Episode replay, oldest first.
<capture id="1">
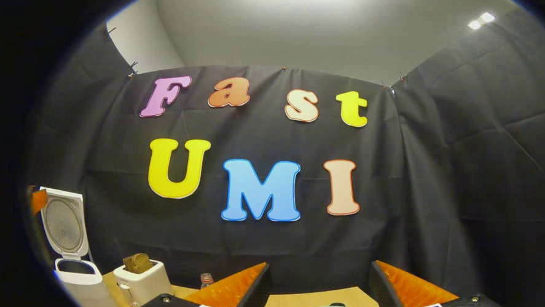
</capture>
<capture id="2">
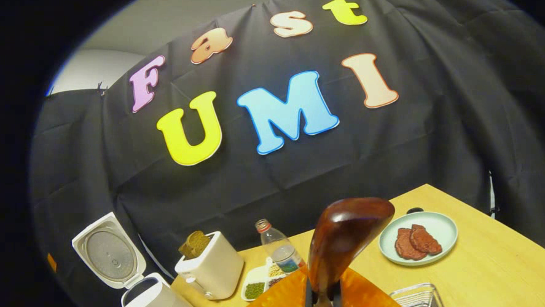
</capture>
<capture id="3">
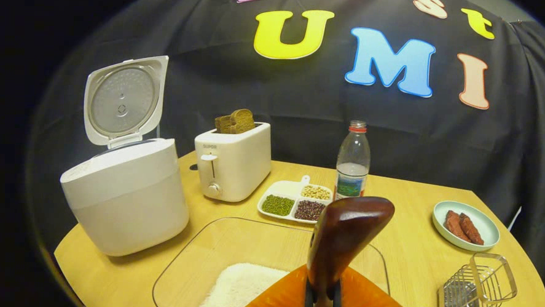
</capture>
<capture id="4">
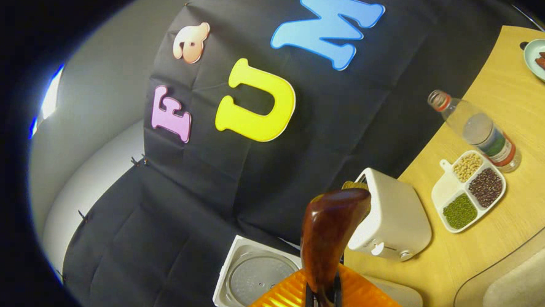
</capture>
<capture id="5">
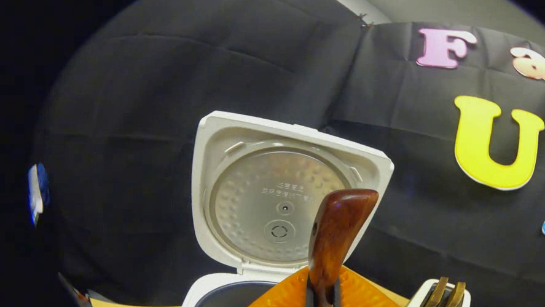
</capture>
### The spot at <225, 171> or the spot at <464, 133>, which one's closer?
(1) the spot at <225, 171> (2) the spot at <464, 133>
1

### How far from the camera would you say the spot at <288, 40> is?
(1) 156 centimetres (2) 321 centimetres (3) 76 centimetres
3

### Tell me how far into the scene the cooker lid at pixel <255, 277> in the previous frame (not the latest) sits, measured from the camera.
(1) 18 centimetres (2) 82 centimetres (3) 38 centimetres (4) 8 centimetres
3

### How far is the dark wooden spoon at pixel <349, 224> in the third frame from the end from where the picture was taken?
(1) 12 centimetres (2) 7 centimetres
2

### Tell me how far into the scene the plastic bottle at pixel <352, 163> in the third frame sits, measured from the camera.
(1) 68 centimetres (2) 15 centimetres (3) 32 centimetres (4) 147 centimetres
3

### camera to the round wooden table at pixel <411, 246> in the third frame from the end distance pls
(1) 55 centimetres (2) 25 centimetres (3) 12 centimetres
2

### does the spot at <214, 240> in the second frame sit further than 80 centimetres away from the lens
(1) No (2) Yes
1

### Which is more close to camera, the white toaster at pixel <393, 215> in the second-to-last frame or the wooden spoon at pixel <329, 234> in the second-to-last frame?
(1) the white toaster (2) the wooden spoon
2

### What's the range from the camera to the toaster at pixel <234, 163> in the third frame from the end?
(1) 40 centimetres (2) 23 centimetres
1

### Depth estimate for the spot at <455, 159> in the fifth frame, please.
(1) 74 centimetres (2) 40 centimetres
2

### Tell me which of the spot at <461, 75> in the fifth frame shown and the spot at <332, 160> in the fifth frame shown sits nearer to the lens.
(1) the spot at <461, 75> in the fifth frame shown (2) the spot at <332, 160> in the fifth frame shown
2

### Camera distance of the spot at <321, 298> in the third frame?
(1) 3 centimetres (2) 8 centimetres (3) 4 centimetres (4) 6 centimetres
2

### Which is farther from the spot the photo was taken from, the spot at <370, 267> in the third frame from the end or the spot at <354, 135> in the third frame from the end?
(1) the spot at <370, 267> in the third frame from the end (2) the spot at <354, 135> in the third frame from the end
2

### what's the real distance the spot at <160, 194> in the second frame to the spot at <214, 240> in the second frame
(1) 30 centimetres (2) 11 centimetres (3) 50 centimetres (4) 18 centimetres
3

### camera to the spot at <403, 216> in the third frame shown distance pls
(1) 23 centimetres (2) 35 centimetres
2

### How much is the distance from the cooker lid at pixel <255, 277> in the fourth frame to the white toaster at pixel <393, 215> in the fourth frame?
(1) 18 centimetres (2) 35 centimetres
2

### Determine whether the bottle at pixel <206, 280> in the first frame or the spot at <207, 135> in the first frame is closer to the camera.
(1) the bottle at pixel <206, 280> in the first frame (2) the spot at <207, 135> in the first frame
1

